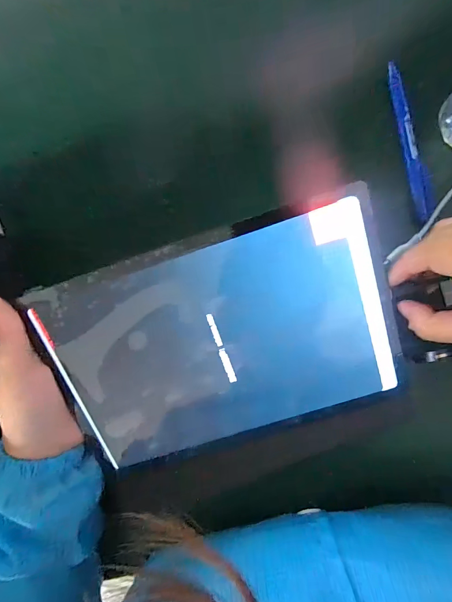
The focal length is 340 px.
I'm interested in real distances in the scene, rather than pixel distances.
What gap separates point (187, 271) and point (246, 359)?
0.072m

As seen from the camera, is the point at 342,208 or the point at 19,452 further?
the point at 19,452

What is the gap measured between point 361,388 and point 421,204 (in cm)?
15.0

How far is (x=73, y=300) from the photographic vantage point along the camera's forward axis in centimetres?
23.6

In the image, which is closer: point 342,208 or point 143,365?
point 342,208

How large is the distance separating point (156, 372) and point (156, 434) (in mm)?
50

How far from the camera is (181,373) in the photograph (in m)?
0.246

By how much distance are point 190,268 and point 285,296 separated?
0.065 meters

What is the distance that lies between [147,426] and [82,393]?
5.2cm

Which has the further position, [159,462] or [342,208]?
[159,462]

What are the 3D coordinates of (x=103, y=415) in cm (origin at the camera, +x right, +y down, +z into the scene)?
(-9.0, 8.5, 25.1)

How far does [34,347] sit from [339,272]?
0.690ft

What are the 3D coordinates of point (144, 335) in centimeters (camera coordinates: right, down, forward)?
(-5.6, 2.4, 23.9)

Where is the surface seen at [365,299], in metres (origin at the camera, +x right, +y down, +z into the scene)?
(0.093, -0.001, 0.223)

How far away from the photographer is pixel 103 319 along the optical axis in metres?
0.235

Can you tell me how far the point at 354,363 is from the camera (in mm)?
231

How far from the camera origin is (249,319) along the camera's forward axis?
0.765 ft

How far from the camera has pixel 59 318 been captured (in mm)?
239

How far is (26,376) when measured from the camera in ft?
0.769

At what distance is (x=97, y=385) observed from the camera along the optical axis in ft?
0.812

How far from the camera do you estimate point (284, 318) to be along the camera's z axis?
0.762 ft
